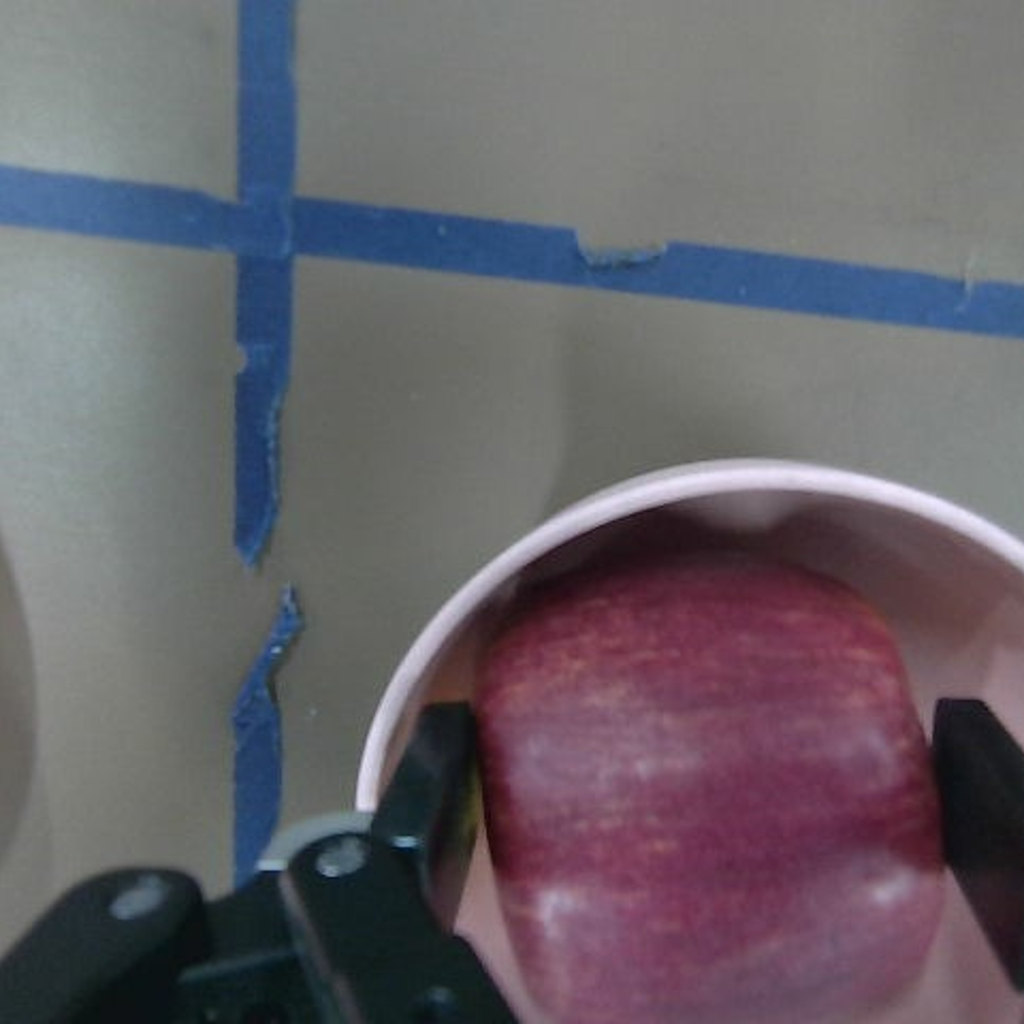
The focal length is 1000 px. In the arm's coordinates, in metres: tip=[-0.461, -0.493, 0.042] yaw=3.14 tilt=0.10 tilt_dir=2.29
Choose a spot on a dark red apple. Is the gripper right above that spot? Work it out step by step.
Dark red apple: at (713, 811)
Going straight down, the gripper lands at: (701, 750)
Offset right in the picture ≈ -0.002 m
Offset up in the picture ≈ 0.006 m (as if seen from straight overhead; perspective puts the point's pixel below the landing spot)
Picture right, in the arm's axes = (cos(yaw), sin(yaw)) = (cos(3.14), sin(3.14)) = (-1.000, 0.002)
Picture up, in the arm's axes = (-sin(yaw), cos(yaw)) = (-0.002, -1.000)
Move = offset right × picture right + offset up × picture up = -0.002 × (-1.000, 0.002) + 0.006 × (-0.002, -1.000) = (0.002, -0.006) m
New position = tip + move = (-0.461, -0.493) + (0.002, -0.006) = (-0.459, -0.499) m
Length of the move = √(0.002² + (-0.006)²) = 0.006 m
Lined up (within 0.02 m)? 0.006 < 0.02, so yes
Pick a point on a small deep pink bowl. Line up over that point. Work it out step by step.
Small deep pink bowl: at (988, 619)
Going straight down, the gripper lands at: (701, 750)
Offset right in the picture ≈ 0.058 m
Offset up in the picture ≈ 0.007 m
Picture right, in the arm's axes = (cos(yaw), sin(yaw)) = (cos(3.14), sin(3.14)) = (-1.000, 0.002)
Picture up, in the arm's axes = (-sin(yaw), cos(yaw)) = (-0.002, -1.000)
Move = offset right × picture right + offset up × picture up = 0.058 × (-1.000, 0.002) + 0.007 × (-0.002, -1.000) = (-0.058, -0.007) m
New position = tip + move = (-0.461, -0.493) + (-0.058, -0.007) = (-0.519, -0.500) m
Length of the move = √((-0.058)² + (-0.007)²) = 0.058 m
Lined up before moving (within 0.02 m)? 0.058 ≥ 0.02, so no
